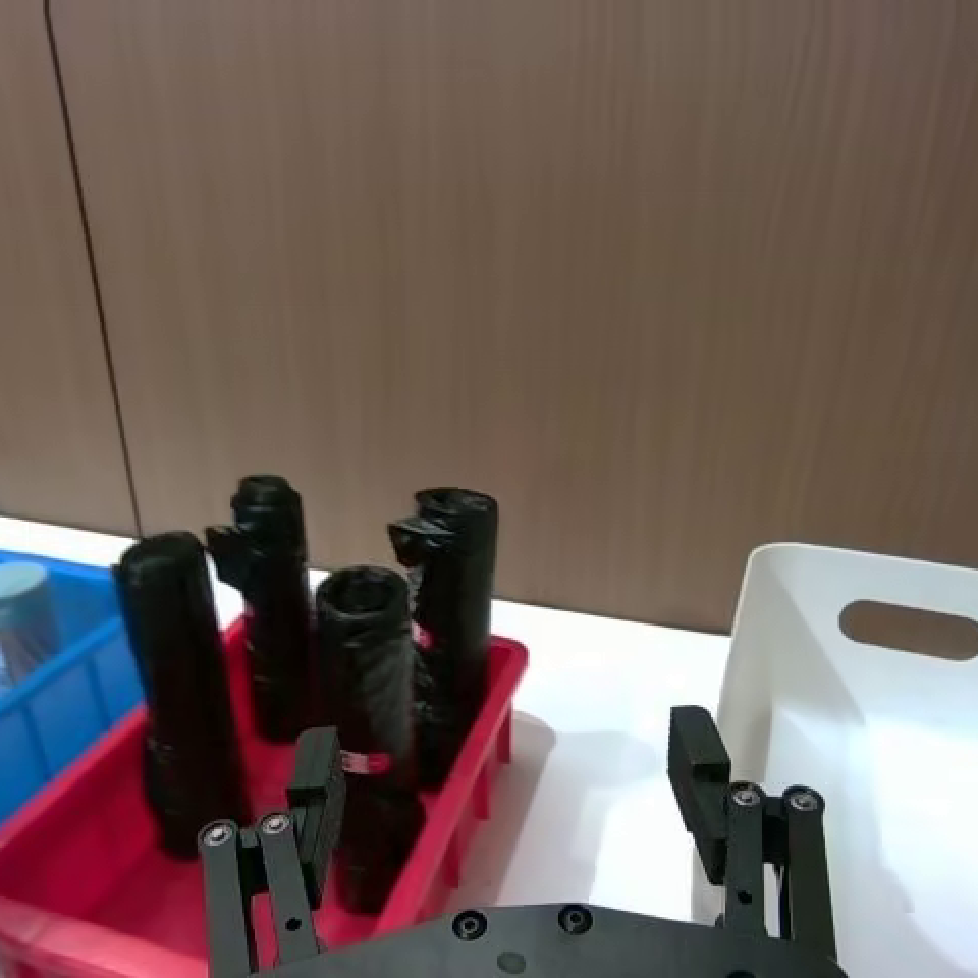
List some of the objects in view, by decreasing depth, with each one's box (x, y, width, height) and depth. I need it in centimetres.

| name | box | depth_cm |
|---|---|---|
| black wrapped bottle | [206, 475, 112, 267] | 43.6 |
| black wrapped bottle | [389, 489, 108, 297] | 40.6 |
| black wrapped bottle | [112, 532, 139, 326] | 38.1 |
| black wrapped bottle | [316, 566, 108, 347] | 31.4 |

